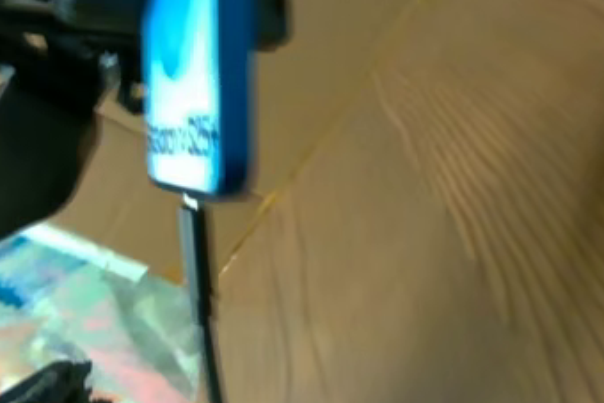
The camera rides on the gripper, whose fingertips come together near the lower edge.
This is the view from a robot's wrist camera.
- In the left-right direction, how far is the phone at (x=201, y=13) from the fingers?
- Left 3.0 centimetres
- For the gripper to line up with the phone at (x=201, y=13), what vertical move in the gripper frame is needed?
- Up 5.4 centimetres
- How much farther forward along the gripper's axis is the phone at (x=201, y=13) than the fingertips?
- Roughly 4.4 centimetres
